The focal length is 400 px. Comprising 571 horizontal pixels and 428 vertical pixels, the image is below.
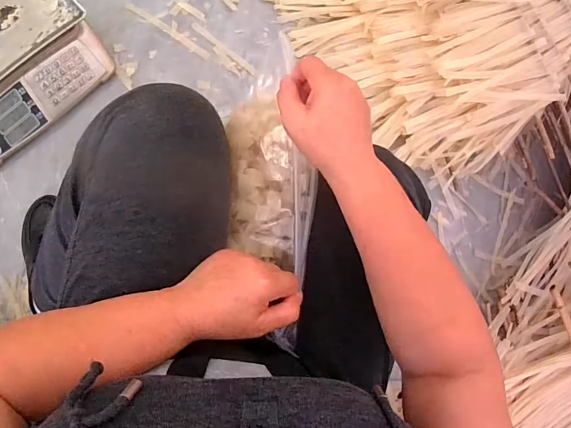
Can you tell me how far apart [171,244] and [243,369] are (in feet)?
0.447

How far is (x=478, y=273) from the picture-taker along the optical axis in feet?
3.202

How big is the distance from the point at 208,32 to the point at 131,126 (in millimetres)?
533

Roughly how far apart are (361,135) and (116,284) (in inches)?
10.17

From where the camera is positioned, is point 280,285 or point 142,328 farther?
point 280,285

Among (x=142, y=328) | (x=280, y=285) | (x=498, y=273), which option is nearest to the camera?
(x=142, y=328)

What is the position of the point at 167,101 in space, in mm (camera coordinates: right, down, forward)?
(-120, -117, 384)

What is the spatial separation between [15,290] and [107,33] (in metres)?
0.564

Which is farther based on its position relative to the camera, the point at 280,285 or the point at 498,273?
the point at 498,273

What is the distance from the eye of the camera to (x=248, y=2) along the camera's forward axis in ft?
2.768

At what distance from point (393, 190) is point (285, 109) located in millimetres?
119

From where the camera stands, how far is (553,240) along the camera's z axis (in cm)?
90.2

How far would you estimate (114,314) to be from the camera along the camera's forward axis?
30.7cm

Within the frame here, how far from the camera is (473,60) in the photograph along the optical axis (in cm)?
83.8

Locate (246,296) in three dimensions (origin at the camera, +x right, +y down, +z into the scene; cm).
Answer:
(-3.2, 7.1, 33.4)

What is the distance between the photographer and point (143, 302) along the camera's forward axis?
32.5cm

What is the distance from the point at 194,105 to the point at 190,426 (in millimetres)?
315

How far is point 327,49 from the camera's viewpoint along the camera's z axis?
34.43 inches

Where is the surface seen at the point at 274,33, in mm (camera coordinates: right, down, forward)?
(-15, -415, 851)

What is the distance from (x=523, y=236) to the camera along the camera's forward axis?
112.2 centimetres

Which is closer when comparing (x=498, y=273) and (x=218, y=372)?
(x=218, y=372)

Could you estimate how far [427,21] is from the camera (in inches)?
33.85

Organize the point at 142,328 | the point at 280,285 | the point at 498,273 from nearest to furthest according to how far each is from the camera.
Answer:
the point at 142,328 → the point at 280,285 → the point at 498,273
